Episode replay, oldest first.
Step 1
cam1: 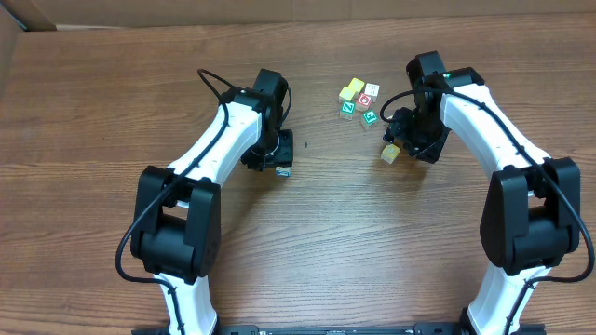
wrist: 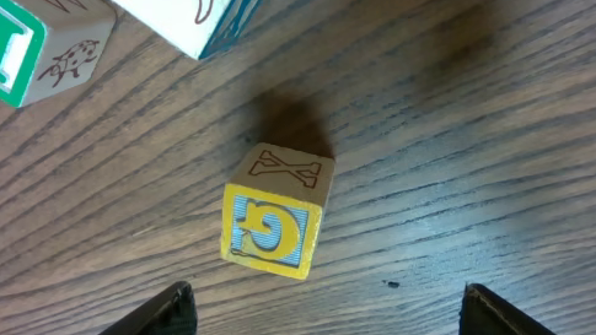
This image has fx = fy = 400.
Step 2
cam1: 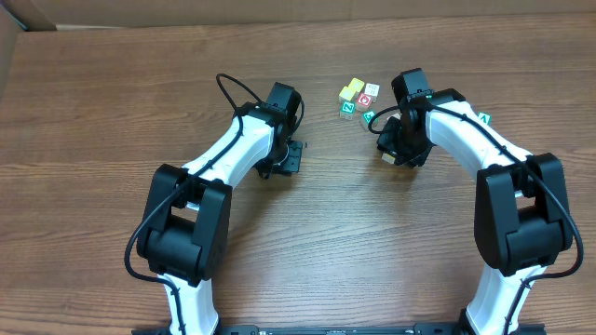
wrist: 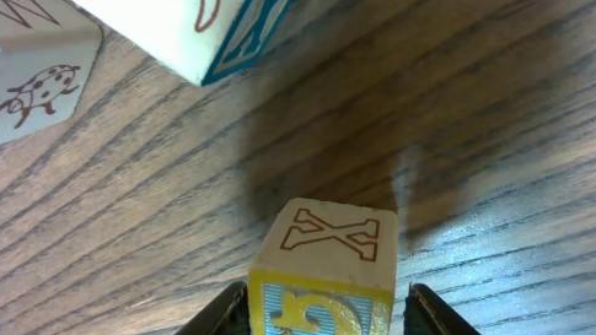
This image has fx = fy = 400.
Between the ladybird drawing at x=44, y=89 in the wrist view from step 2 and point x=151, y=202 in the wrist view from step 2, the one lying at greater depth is point x=151, y=202 in the wrist view from step 2.
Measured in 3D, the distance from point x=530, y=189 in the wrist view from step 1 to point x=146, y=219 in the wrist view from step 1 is 0.15 m.
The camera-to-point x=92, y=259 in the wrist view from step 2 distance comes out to 0.14 m.
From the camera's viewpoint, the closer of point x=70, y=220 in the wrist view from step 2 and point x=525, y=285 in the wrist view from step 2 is point x=525, y=285 in the wrist view from step 2.
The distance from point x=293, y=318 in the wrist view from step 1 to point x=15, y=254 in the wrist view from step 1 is 0.13 m.
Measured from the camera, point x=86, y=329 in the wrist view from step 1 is 0.21 m away.
